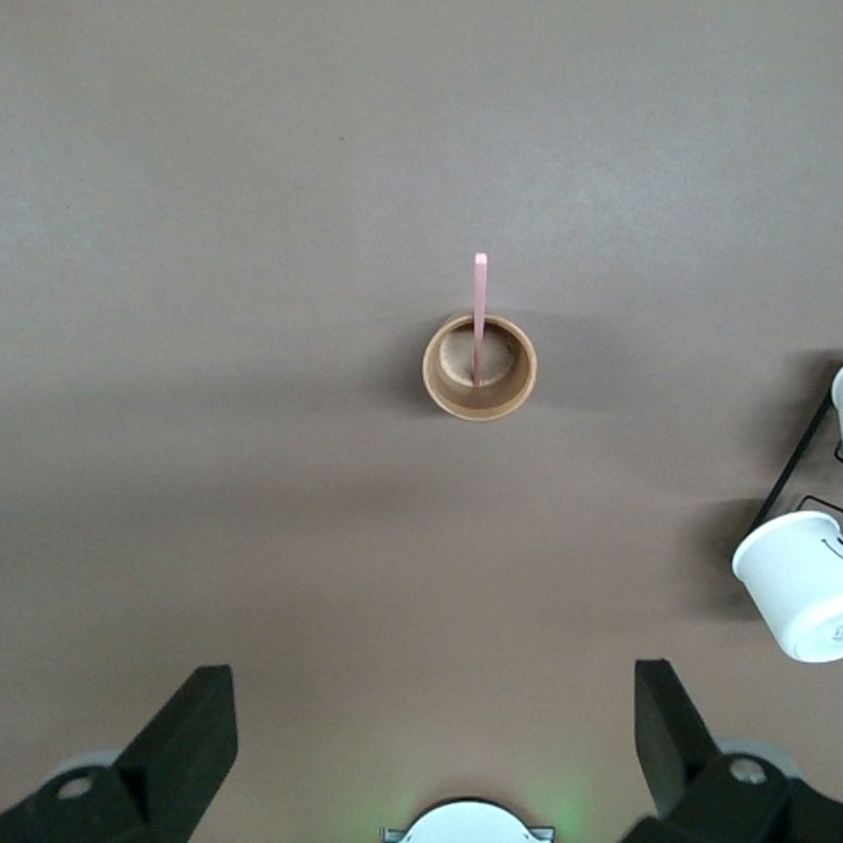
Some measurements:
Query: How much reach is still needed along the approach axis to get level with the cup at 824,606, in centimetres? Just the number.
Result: 31.2
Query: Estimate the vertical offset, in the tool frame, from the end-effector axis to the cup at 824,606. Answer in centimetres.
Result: down: 11.0
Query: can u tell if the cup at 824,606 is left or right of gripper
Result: right
